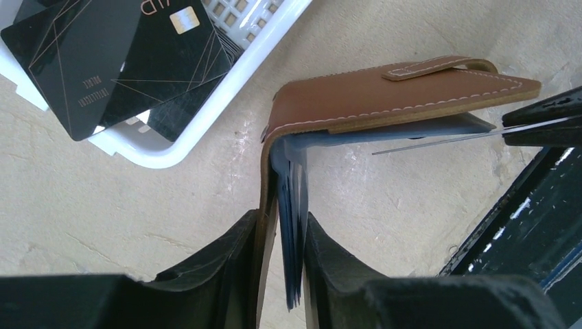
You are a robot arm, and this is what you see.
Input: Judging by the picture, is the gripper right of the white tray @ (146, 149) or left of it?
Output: Right
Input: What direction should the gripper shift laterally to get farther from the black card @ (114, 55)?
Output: Right
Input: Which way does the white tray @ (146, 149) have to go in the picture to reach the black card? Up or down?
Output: Up
